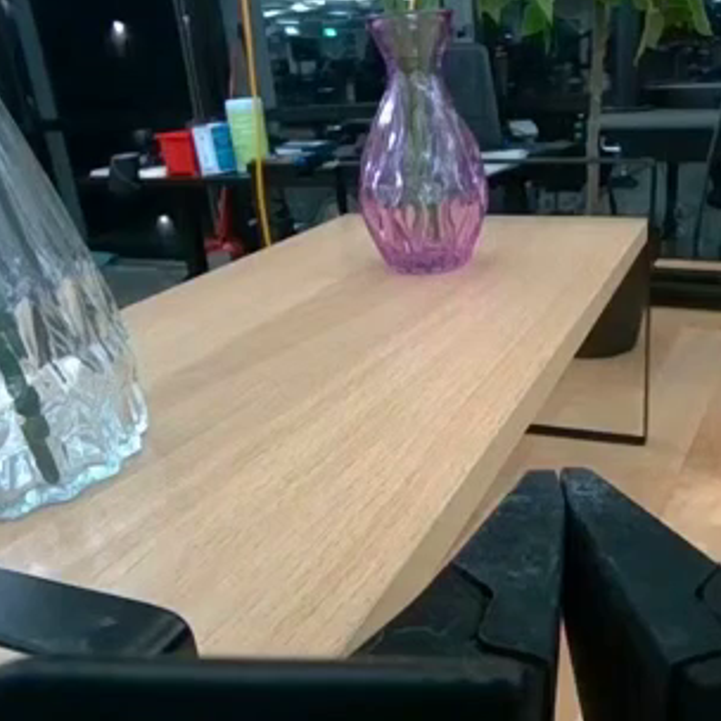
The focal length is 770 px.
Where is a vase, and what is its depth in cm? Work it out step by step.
Position in the image: (420, 160)
Opposite edges: (424, 13), (424, 271)
Apparent size = 271 - 13 = 258 px
Physical size ≈ 10.9 cm
Distance = focal length · physical size / apparent size = 770 · 10.9 / 258 = 32.5 cm
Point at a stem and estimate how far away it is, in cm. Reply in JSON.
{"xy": [598, 5], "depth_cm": 51.3}
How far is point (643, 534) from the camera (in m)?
0.08
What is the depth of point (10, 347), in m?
0.17
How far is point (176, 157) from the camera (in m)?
2.55
